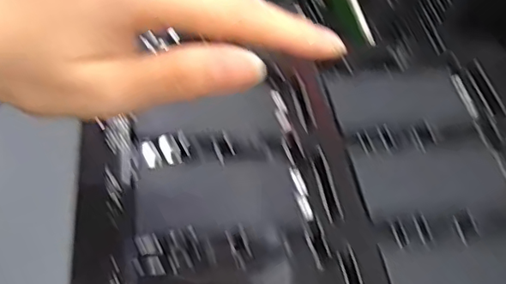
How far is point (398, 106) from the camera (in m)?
0.346
